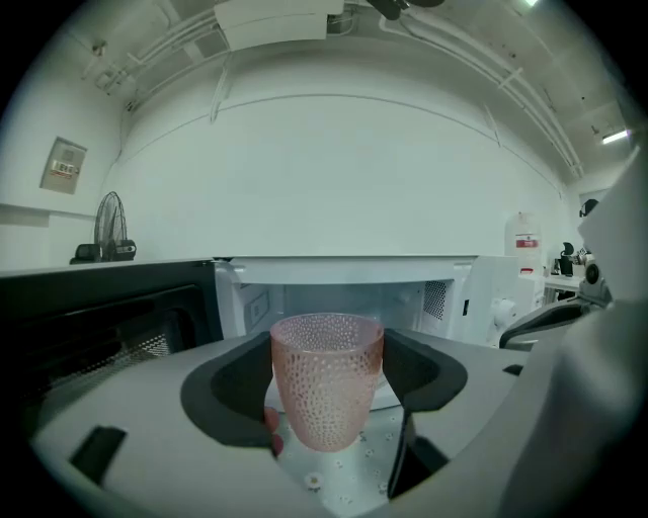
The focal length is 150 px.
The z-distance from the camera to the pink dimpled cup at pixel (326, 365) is 0.069 meters.
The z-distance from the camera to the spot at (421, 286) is 0.236 meters.
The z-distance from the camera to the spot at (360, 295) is 0.434 meters.
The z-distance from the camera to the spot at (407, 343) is 0.067 meters.
